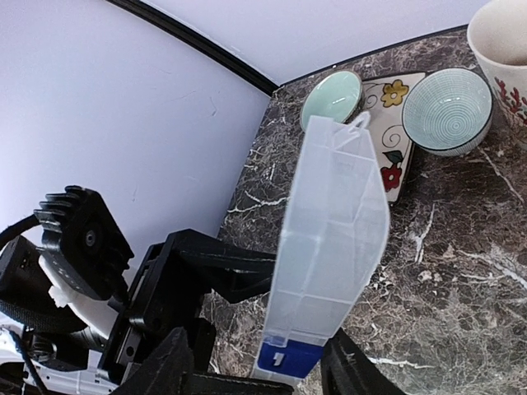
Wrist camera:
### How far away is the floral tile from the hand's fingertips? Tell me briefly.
16.2 inches away.

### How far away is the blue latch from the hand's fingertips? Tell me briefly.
0.7 inches away.

